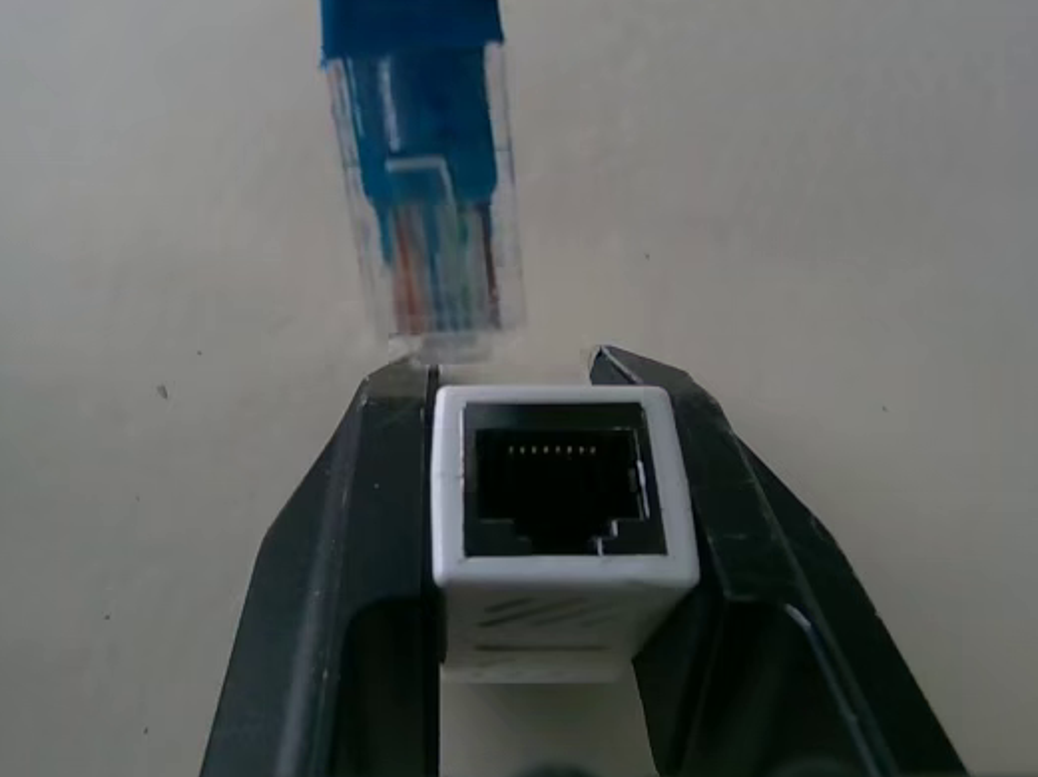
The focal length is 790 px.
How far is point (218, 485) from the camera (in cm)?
10.1
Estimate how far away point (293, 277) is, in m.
0.112
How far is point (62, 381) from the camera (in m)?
0.107
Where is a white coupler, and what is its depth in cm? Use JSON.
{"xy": [564, 513], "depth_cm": 7.1}
